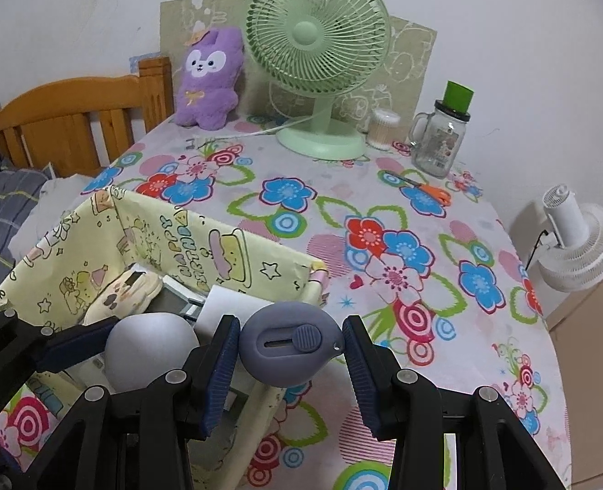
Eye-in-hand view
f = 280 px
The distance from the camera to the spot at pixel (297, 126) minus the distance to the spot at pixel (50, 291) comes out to 35.5 centimetres.
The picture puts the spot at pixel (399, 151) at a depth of 55.5 centimetres.
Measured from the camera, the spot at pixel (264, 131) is 50.9 centimetres away.
